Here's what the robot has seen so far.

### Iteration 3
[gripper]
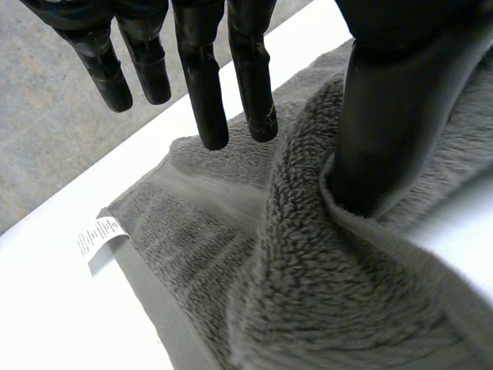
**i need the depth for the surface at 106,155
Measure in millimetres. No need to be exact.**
616

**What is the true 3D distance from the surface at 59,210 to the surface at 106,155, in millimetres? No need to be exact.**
156

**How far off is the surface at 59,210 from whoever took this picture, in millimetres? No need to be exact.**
502

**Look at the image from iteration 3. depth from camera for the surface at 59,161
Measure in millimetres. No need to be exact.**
586

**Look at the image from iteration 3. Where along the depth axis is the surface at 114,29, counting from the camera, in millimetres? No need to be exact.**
566


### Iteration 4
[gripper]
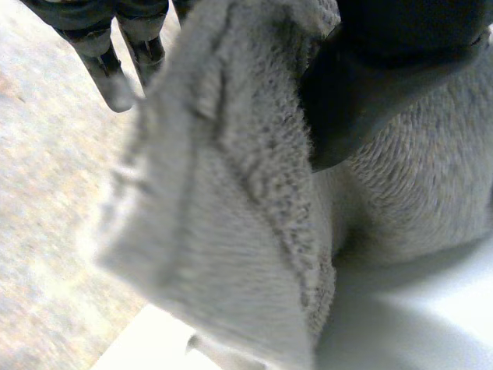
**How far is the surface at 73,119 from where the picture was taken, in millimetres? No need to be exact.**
502

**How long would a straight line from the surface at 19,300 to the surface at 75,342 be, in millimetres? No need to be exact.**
108

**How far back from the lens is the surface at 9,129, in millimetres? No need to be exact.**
468


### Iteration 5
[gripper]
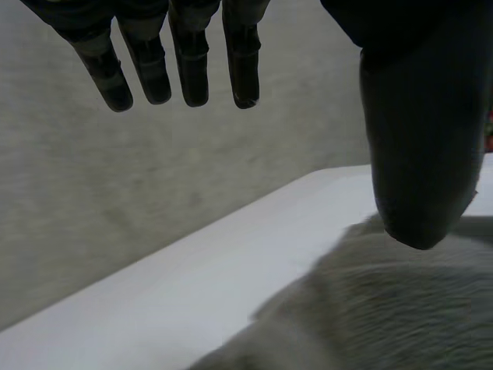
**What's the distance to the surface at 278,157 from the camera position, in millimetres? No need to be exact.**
895

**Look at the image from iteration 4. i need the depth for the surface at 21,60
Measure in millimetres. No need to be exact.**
479

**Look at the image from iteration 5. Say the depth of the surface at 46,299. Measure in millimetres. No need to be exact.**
530

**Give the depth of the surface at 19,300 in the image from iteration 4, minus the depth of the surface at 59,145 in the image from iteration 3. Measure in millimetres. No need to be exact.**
-116

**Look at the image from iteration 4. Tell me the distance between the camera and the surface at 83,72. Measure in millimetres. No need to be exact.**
511

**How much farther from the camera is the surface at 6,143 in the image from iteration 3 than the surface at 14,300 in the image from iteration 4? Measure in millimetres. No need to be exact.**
81

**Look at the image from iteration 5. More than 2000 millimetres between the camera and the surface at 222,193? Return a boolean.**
False

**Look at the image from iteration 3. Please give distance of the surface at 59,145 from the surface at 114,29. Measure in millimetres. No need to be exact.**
240

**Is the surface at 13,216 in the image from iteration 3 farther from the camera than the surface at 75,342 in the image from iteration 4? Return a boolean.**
True

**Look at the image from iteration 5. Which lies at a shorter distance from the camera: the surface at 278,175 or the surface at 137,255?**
surface at 137,255

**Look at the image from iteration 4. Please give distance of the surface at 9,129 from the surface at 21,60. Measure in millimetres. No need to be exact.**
112

